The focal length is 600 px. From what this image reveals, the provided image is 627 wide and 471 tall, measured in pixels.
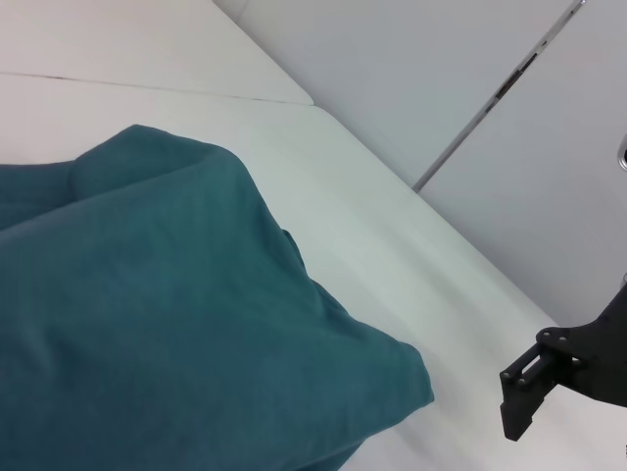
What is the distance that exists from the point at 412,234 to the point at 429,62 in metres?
0.24

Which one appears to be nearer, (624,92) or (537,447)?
(537,447)

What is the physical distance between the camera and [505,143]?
74.6 centimetres

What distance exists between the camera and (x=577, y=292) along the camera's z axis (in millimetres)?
748

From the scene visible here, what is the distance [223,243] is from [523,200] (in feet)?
1.79

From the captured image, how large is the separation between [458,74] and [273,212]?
0.38 m

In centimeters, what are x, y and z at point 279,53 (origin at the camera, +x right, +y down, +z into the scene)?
(-3.9, -26.7, 86.1)

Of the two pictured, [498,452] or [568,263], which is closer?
[498,452]

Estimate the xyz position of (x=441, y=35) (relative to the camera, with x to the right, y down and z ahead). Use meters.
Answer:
(0.167, -0.253, 0.749)

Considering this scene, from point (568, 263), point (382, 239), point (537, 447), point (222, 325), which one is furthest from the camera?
point (568, 263)

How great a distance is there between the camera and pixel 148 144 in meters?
0.34

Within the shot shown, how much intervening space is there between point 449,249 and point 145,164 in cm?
45.9

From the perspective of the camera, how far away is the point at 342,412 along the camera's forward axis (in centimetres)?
26.5

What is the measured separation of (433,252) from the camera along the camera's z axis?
0.67m

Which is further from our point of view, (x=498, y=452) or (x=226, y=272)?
(x=498, y=452)

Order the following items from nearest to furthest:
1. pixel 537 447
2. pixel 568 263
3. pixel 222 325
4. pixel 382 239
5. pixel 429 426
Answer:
pixel 222 325, pixel 429 426, pixel 537 447, pixel 382 239, pixel 568 263

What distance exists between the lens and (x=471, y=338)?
21.96 inches

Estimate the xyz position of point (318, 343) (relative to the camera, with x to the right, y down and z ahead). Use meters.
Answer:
(0.006, 0.050, 0.284)

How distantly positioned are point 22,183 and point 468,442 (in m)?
0.34

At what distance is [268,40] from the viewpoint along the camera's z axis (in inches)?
34.06

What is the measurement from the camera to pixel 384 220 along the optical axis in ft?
2.14

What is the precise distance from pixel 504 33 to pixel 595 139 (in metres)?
0.16

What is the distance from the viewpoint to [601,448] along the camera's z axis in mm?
551
